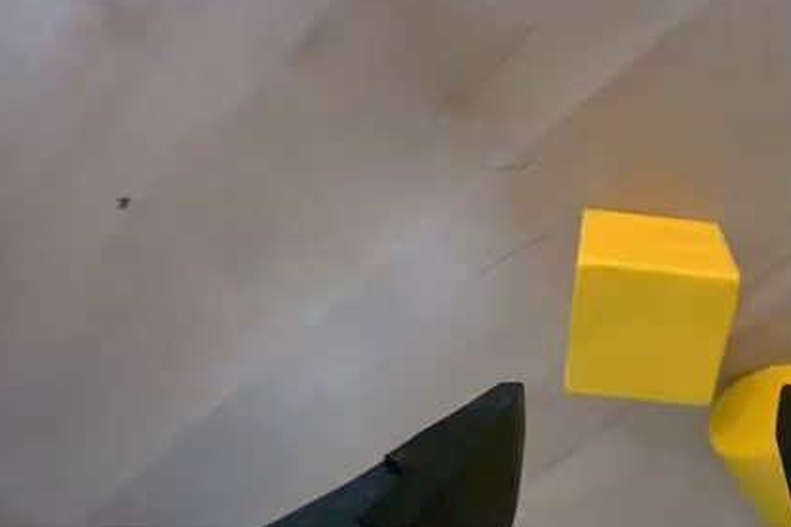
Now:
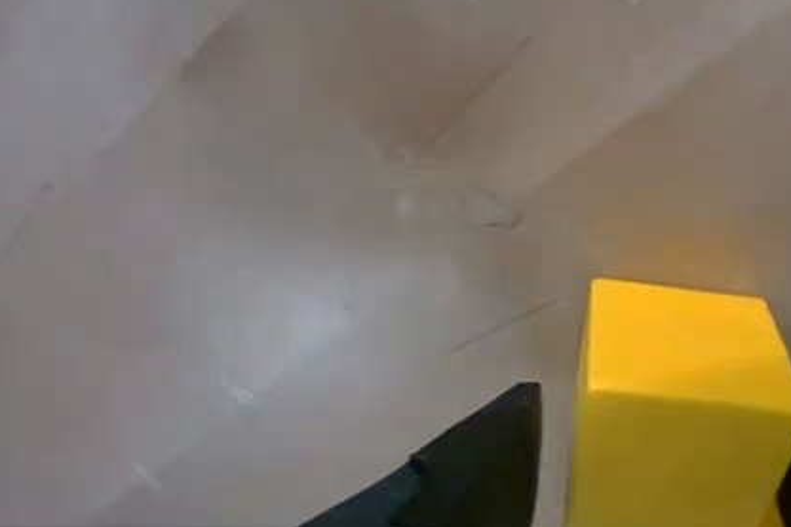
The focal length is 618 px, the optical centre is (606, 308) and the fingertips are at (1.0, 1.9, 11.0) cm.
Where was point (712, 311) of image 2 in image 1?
[675, 228]
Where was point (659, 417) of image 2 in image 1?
[632, 282]
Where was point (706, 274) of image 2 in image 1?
[672, 203]
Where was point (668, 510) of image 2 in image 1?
[643, 366]
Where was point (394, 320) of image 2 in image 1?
[434, 247]
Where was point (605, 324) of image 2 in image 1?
[594, 229]
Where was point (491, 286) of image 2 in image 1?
[508, 216]
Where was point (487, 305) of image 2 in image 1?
[505, 232]
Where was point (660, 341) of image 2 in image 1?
[634, 239]
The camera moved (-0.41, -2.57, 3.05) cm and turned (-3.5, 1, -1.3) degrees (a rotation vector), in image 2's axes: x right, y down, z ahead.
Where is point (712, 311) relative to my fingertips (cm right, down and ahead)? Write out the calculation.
Match in image 1: (675, 228)
Lens distortion: small
Without the rotation = (675, 228) rotated by (3.5, -1, 1.3) degrees = (667, 191)
Parallax in y = 191 − 311 = -120 px
Pixels from centre = 191 − 308 = -117 px
Depth = (focal length × move down − pixels from centre × move ahead) ÷ parallax = (618 × (-2.57) − (-117) × 3.05) ÷ (-120) = (-1588.26 − (-356.85)) ÷ (-120) = -1231.41 ÷ (-120) = 10.3 cm
Right of the camera = (x − centre x) × depth ÷ focal length = (712 − 606) × 10.3 ÷ 618 = 1.8 cm
Down from the camera = (y − centre y) × depth ÷ focal length = (311 − 308) × 10.3 ÷ 618 = 0.1 cm
Offset = (right, down, depth) − fingertips = (1.8, 0.1, 10.3) − (1.0, 1.9, 11.0) = (0.8, -1.8, -0.7) cm
Is that point where the fingertips would close? no
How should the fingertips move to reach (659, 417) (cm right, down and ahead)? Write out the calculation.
Match in image 1: (632, 282)
Lens distortion: small
Without the rotation = (632, 282) rotated by (3.5, -1, 1.3) degrees = (622, 245)
Parallax in y = 245 − 417 = -172 px
Pixels from centre = 245 − 308 = -63 px
Depth = (focal length × move down − pixels from centre × move ahead) ÷ parallax = (618 × (-2.57) − (-63) × 3.05) ÷ (-172) = (-1588.26 − (-192.15)) ÷ (-172) = -1396.11 ÷ (-172) = 8.1 cm
Right of the camera = (x − centre x) × depth ÷ focal length = (659 − 606) × 8.1 ÷ 618 = 0.7 cm
Down from the camera = (y − centre y) × depth ÷ focal length = (417 − 308) × 8.1 ÷ 618 = 1.4 cm
Offset = (right, down, depth) − fingertips = (0.7, 1.4, 8.1) − (1.0, 1.9, 11.0) = (-0.3, -0.5, -2.9) cm
Is that point where the fingertips would close? maybe
